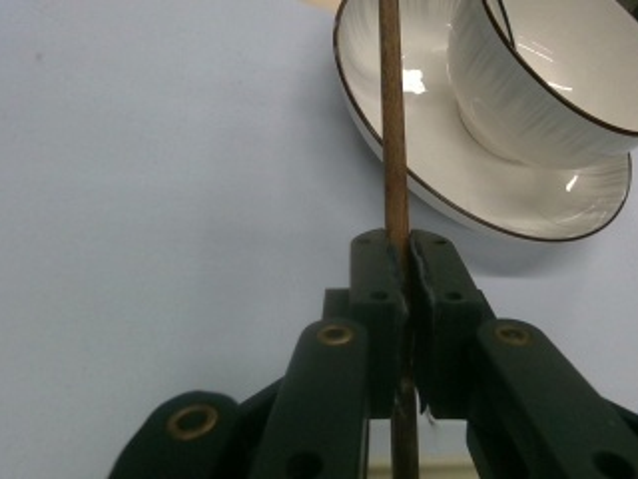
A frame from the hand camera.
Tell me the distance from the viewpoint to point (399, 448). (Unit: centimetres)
9 centimetres

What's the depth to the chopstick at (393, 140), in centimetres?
11 centimetres

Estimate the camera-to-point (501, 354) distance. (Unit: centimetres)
6 centimetres

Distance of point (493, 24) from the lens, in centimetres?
17 centimetres

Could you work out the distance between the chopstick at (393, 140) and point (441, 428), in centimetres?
11 centimetres

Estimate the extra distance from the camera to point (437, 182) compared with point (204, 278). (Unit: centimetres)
4 centimetres

